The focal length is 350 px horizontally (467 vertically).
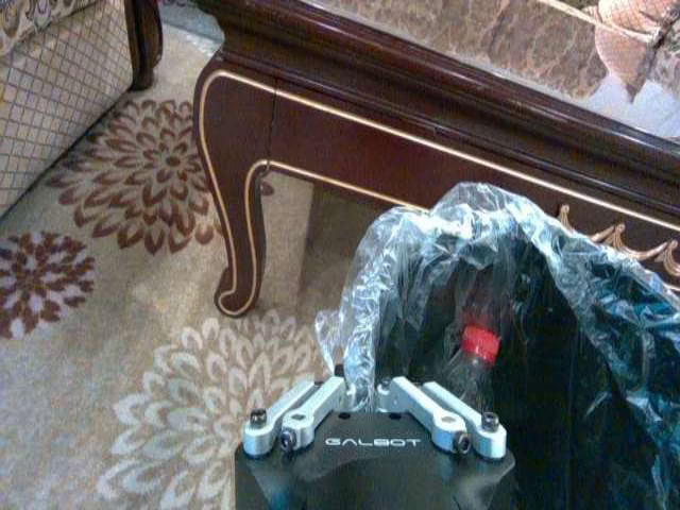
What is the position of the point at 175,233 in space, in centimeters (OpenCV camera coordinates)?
(-42.0, -4.1, 85.7)

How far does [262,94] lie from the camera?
51.2 centimetres

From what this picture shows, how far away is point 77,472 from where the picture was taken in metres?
0.532

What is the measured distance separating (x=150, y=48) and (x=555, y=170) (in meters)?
1.212

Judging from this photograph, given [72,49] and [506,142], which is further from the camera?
[72,49]

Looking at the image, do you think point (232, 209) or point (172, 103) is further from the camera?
point (172, 103)

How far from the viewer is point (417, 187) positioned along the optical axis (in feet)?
1.904

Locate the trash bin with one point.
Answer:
(594,372)

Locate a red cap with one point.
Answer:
(479,342)

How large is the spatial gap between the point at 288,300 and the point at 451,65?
1.737 feet

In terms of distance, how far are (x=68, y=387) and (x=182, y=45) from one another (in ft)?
3.845

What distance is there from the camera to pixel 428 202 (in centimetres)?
59.3

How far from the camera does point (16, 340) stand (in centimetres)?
62.0

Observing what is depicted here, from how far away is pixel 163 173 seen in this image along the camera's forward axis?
967mm

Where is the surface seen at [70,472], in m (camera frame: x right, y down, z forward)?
(-0.425, 0.253, 0.530)

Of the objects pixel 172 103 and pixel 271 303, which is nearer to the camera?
pixel 271 303

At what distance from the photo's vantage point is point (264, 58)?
0.487 meters

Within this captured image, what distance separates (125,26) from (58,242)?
0.539m

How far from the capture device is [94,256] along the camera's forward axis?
760 mm
